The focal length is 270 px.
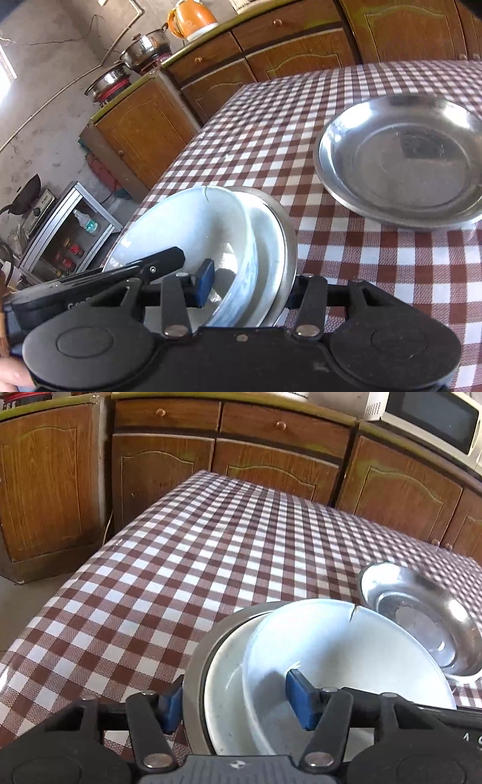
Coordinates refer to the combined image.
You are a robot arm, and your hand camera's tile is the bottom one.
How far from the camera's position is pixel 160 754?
0.059 m

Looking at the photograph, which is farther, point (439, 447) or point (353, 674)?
point (439, 447)

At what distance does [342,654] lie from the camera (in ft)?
0.536

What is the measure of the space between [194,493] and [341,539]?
0.284m

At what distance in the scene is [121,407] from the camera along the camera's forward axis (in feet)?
2.258

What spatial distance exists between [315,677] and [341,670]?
19mm

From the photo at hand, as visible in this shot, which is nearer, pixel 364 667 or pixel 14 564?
pixel 364 667

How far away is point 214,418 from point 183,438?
0.114m

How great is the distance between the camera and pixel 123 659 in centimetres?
19.6

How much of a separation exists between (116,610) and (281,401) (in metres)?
0.705

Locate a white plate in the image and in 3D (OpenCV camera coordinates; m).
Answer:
(225, 681), at (-0.006, 0.039, 0.109)

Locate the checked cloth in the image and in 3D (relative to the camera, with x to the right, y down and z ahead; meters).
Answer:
(186, 571), at (-0.062, -0.019, 0.305)

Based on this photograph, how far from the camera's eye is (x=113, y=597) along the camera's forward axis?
0.242 m

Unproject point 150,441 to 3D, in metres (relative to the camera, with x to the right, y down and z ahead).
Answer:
(-0.284, -0.479, 0.746)

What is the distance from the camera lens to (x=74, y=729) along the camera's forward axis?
0.072 metres

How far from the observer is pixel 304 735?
13.4 cm

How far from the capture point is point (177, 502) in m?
0.441

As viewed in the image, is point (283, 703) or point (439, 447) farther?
point (439, 447)

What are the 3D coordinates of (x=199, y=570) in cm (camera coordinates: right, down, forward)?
(-4.7, -2.1, 31.2)
